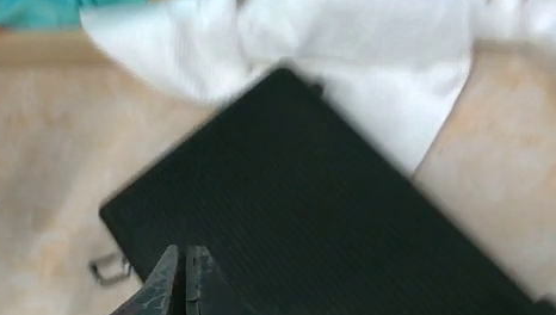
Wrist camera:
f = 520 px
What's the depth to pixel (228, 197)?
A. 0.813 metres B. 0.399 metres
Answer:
B. 0.399 metres
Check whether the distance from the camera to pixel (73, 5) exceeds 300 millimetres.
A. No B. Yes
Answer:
B. Yes
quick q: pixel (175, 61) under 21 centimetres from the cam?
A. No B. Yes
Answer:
A. No
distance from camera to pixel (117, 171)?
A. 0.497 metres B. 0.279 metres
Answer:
A. 0.497 metres
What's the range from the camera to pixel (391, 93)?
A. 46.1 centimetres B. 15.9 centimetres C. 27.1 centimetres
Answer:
A. 46.1 centimetres
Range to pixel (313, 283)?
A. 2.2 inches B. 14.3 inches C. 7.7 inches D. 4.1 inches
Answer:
B. 14.3 inches
